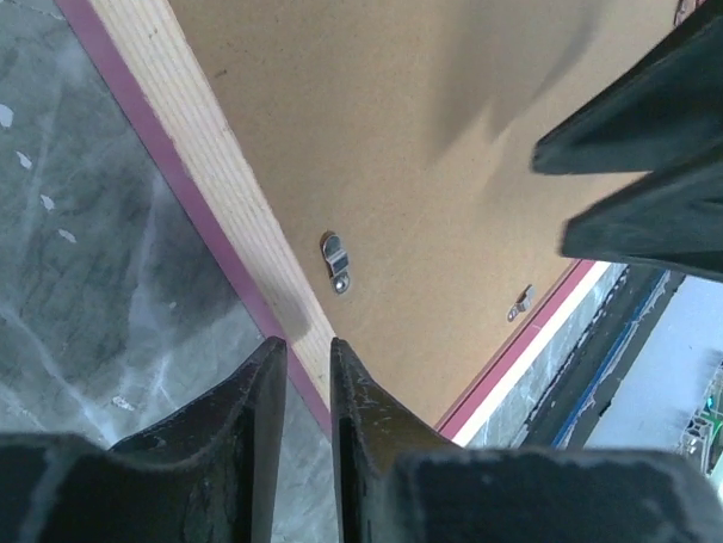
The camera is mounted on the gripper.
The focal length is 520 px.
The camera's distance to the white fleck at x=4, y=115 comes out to 11.0 cm.
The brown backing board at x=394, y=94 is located 8.8 cm from the end effector's fingertips.
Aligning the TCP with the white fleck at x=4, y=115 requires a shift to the left.
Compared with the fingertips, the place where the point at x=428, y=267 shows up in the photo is higher.
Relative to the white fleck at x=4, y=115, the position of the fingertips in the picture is lower.
